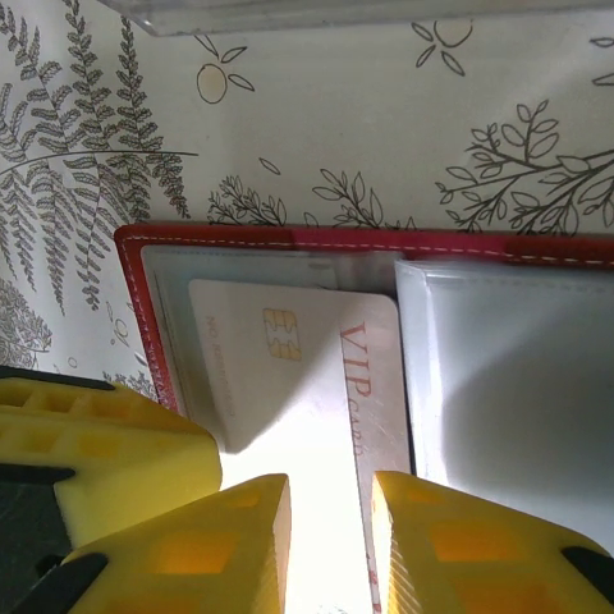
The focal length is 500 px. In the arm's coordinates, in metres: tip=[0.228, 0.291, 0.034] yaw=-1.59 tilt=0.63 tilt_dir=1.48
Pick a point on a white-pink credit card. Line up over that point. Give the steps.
White-pink credit card: pixel (298, 352)
Spot straight below the gripper: (381, 445)
Offset right in the picture ≈ -0.019 m
Offset up in the picture ≈ 0.018 m
Picture right, in the arm's axes = (cos(yaw), sin(yaw)) = (cos(-1.59), sin(-1.59)) = (-0.019, -1.000)
Picture up, in the arm's axes = (-sin(yaw), cos(yaw)) = (1.000, -0.019)
Move = offset right × picture right + offset up × picture up = -0.019 × (-0.019, -1.000) + 0.018 × (1.000, -0.019) = (0.018, 0.019) m
Target = tip + move = (0.228, 0.291) + (0.018, 0.019) = (0.246, 0.310) m
Distance to move = √(0.018² + 0.019²) = 0.026 m
Lined up already (within 0.02 m)? 0.026 ≥ 0.02, so no
